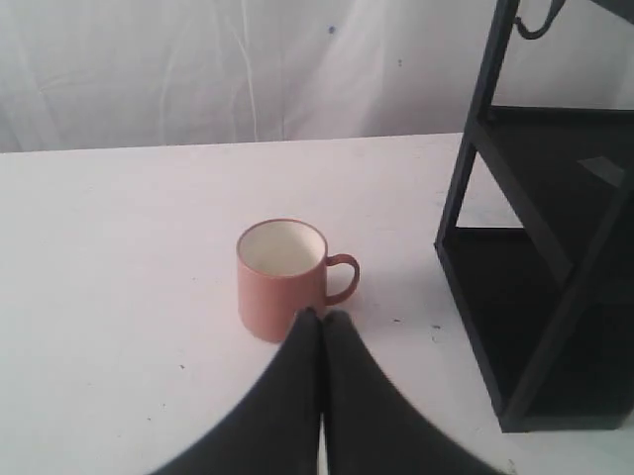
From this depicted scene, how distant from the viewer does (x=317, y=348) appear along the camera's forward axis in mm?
95

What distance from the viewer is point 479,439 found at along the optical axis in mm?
395

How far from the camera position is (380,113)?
84.6 cm

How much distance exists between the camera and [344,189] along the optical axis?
67.2cm

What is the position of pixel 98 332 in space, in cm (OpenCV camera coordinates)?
(-20.2, 10.8, 45.7)

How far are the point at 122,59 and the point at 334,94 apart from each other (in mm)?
332

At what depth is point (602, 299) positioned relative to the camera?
0.305 meters

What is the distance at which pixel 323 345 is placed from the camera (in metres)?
0.097

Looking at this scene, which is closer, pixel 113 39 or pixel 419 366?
pixel 419 366

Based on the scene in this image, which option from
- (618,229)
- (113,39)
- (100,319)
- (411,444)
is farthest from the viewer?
(113,39)

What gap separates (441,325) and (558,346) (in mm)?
163

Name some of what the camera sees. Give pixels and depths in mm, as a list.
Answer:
- mug (282,277): 401 mm
- hook (532,34): 354 mm

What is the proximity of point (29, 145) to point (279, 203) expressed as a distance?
1.480 feet

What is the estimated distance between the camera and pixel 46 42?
701mm

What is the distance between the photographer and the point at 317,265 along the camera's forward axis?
0.418 m

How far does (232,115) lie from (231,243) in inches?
12.68

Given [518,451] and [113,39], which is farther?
[113,39]

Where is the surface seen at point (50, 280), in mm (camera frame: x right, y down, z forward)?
(-272, 67, 505)
